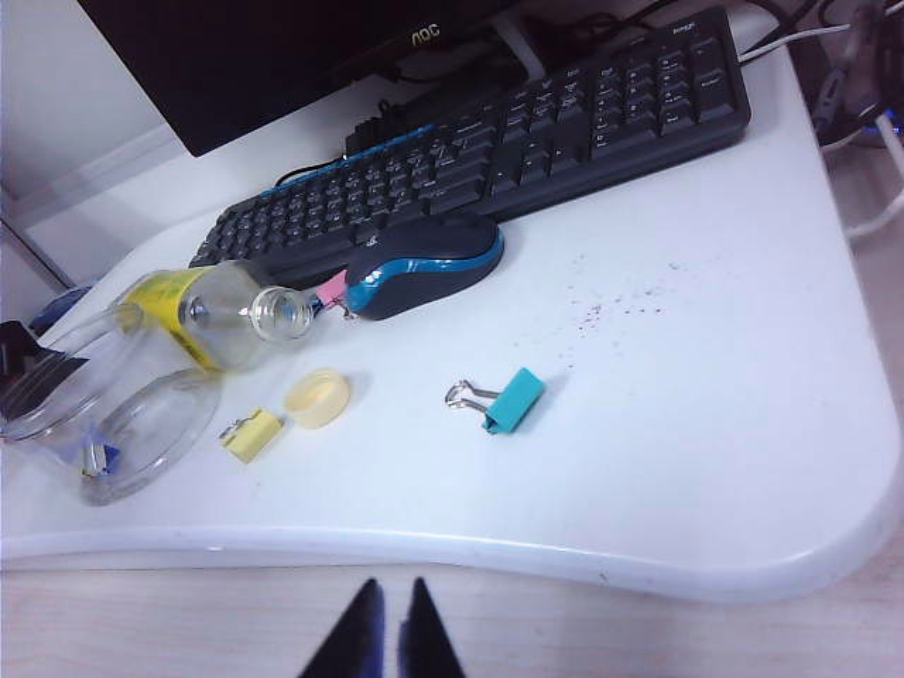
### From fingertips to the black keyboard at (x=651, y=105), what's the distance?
My estimate: 333 mm.

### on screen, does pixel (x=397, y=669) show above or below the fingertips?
Pixel (x=397, y=669) appears below the fingertips in the photo.

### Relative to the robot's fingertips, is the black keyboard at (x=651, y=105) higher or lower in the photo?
In the photo, the black keyboard at (x=651, y=105) appears higher than the robot's fingertips.

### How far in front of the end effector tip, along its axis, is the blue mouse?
That'd be 250 mm.

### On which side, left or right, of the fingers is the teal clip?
I'd say right.

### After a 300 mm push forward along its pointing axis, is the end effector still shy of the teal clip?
nope

